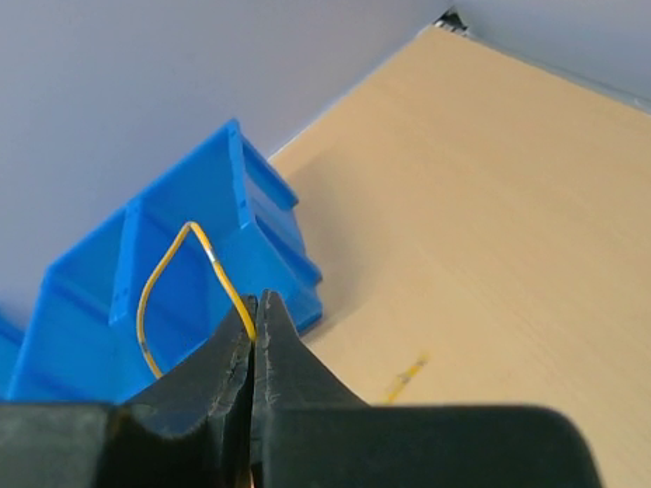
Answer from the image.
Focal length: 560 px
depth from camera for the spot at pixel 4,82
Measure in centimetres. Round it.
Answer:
Approximately 59cm.
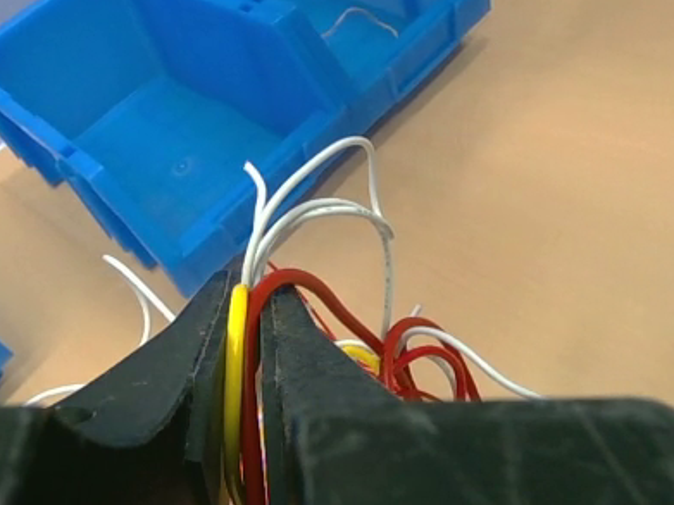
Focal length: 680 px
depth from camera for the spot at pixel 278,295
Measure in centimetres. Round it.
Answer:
Approximately 12cm.
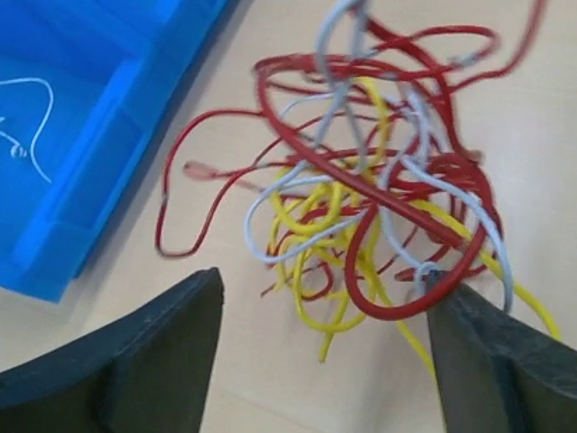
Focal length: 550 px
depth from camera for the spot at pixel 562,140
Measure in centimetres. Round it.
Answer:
Approximately 27cm.
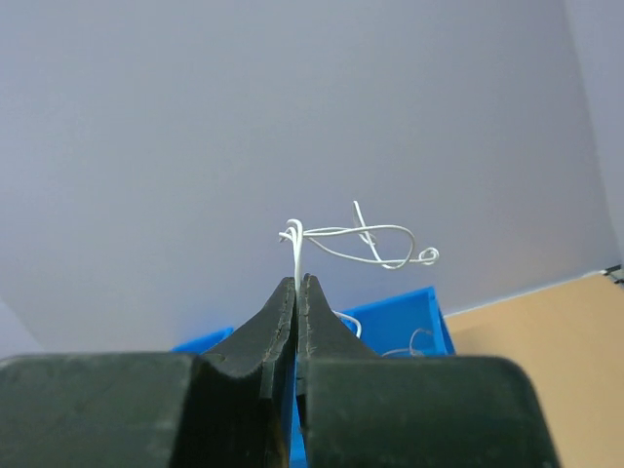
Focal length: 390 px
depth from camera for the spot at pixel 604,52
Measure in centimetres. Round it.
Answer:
Approximately 53cm.
